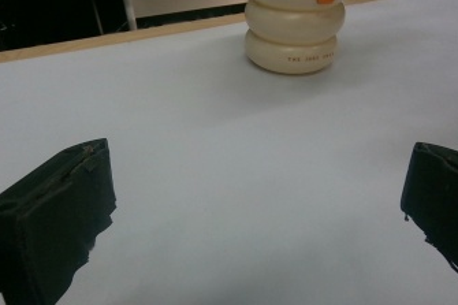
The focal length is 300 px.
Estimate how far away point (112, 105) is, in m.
0.27
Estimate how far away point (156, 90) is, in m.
0.29
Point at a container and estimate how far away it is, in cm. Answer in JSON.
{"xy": [291, 34], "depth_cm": 28.1}
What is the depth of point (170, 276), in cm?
15.3
